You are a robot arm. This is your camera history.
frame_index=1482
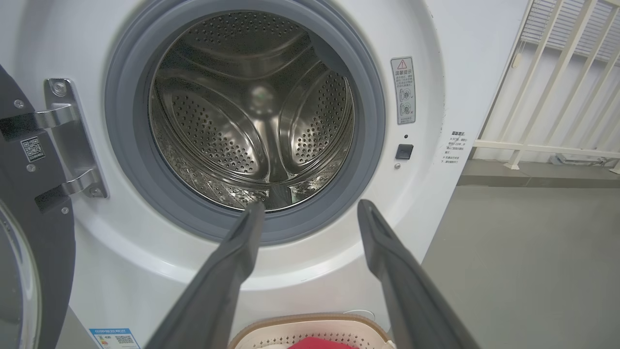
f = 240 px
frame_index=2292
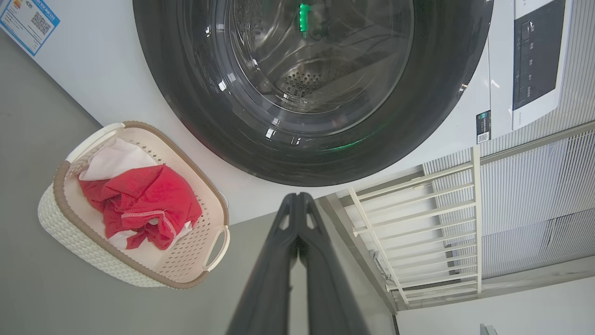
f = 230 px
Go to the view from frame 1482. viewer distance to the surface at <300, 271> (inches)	15.5
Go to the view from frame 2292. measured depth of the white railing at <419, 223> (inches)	70.1
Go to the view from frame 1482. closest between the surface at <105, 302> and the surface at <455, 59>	surface at <455, 59>
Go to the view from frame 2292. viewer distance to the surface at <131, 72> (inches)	14.0
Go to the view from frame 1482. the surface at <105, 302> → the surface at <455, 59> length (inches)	22.7
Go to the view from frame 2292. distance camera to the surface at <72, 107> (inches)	15.5
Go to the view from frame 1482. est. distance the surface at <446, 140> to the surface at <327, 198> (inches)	7.2
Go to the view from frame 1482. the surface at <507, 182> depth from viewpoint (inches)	54.2
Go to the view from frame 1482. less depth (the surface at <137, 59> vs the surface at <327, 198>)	surface at <137, 59>
